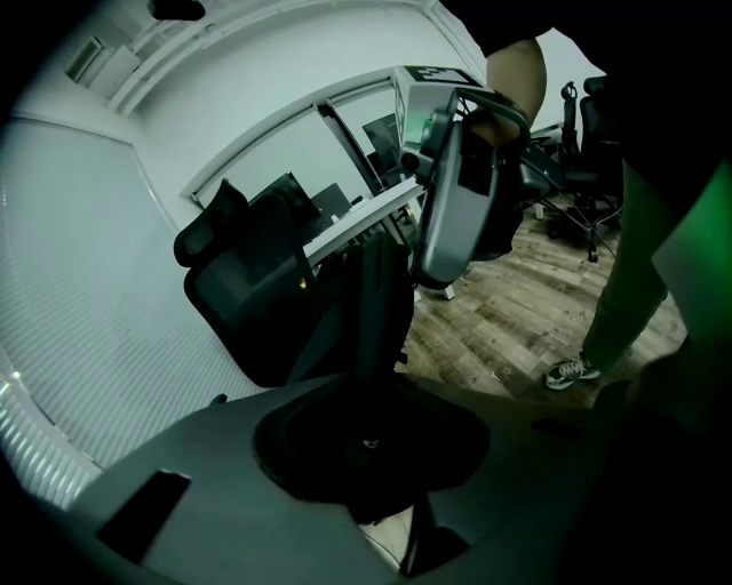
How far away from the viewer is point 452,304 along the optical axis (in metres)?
1.209

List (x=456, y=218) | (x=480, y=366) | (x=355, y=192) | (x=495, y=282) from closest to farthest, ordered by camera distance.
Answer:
(x=456, y=218) → (x=480, y=366) → (x=495, y=282) → (x=355, y=192)

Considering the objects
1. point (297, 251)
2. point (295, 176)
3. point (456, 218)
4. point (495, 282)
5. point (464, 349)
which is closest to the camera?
point (456, 218)

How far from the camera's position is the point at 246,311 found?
536 millimetres

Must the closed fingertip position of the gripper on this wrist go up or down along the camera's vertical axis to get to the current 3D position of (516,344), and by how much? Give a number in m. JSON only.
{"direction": "down", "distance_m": 0.245}

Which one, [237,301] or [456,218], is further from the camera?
[237,301]

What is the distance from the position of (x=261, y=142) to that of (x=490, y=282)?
7.640 ft

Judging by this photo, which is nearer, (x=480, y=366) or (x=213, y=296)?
(x=213, y=296)

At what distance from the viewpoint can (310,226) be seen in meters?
1.319

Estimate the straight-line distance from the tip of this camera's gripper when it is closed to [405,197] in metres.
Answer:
0.893

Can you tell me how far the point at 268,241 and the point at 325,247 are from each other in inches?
13.19

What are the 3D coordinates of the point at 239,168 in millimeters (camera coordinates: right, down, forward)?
(-1174, -1137, 1203)

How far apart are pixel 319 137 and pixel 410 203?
1.266 m

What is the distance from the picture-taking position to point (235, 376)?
1.885ft

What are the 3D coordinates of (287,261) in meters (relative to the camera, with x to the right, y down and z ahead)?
(-0.245, -0.091, 0.515)

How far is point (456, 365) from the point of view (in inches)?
33.99

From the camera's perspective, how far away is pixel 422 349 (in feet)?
3.516

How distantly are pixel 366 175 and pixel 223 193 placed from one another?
153.2 centimetres

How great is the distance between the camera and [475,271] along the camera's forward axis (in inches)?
51.46

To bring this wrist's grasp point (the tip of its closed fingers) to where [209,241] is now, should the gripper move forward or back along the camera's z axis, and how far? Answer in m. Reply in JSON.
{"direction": "forward", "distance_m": 0.385}

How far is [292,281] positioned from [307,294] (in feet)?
0.206

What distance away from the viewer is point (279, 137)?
1.204m

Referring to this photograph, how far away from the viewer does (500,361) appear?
0.731 metres

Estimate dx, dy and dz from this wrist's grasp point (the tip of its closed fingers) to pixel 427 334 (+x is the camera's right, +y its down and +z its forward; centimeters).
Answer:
(42.2, 25.8, 103.1)

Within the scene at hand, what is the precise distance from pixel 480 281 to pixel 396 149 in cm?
122.4

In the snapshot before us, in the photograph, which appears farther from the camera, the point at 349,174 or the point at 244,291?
the point at 349,174

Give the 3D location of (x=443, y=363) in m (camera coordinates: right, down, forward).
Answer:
(0.456, 0.436, 0.914)
